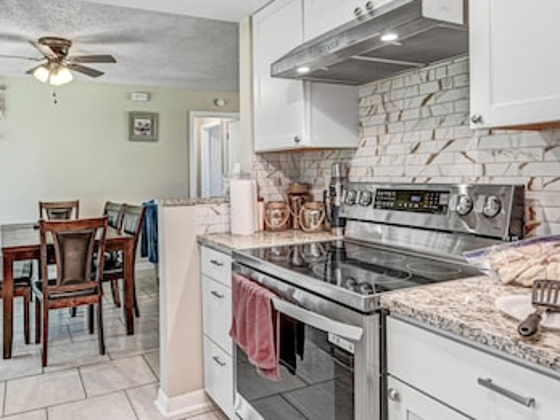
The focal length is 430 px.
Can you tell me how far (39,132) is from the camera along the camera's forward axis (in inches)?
174

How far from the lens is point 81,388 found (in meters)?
2.39

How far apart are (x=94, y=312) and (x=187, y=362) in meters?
1.40

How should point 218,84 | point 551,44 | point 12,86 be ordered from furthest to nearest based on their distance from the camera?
1. point 218,84
2. point 12,86
3. point 551,44

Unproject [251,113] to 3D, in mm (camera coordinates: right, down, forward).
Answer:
(-180, -576, 2495)

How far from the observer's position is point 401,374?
48.2 inches

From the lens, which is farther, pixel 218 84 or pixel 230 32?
pixel 218 84

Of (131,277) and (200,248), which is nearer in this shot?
(200,248)

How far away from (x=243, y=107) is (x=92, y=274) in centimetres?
155

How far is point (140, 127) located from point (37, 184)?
1.38 metres

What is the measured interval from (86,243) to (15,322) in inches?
48.4

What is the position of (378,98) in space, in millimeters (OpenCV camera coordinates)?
(464, -554, 2178)

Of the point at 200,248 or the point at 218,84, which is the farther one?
the point at 218,84

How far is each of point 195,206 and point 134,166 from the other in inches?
124

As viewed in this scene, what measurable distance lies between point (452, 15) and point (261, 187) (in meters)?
1.44

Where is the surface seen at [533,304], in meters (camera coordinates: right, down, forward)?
(0.55, 0.21, 1.12)

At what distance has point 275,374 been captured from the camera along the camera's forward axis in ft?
5.25

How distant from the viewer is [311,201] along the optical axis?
2.57 meters

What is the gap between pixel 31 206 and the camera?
4.45m

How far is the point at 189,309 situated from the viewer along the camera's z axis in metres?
2.26

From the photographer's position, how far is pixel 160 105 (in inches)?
202

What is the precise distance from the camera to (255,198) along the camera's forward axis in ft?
7.65

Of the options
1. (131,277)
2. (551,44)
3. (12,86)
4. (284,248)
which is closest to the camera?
(551,44)
